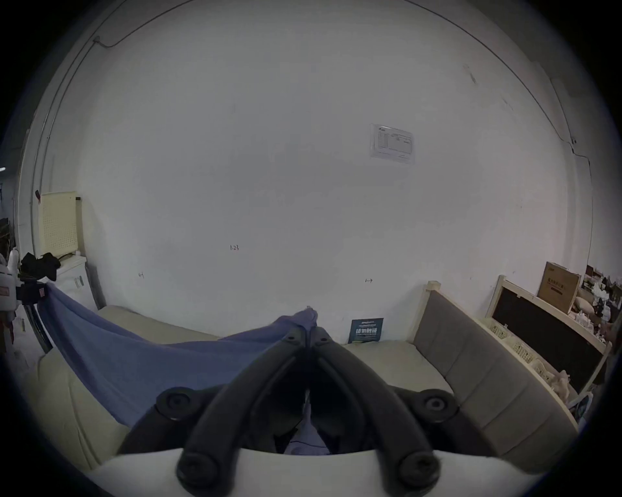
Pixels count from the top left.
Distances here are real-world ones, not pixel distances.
Operator: Tell me the distance between the point at (x=181, y=332) and the point at (x=292, y=304).
Robot: Around 645 millimeters.
Operator: Straight-line distance, the point at (x=413, y=176) to the point at (x=301, y=203)?
Robot: Around 531 millimeters.
Operator: How much distance separates the camera from the point at (x=292, y=304)?
Robot: Around 824 millimeters.
Operator: depth of the point at (x=413, y=176)
Robot: Around 721 millimeters.
Operator: does the point at (x=353, y=269) exceed 520 millimeters in distance from the camera
Robot: Yes.
Operator: Let me know whether the point at (x=301, y=203) is farther from the camera than 1000 millimeters.
Robot: No.
Operator: How far from the point at (x=353, y=269) is the point at (x=434, y=302)?
Robot: Around 431 millimeters.
Operator: Please tell me the depth of the point at (x=181, y=332) as seen from the camera.
Robot: Around 765 millimeters.
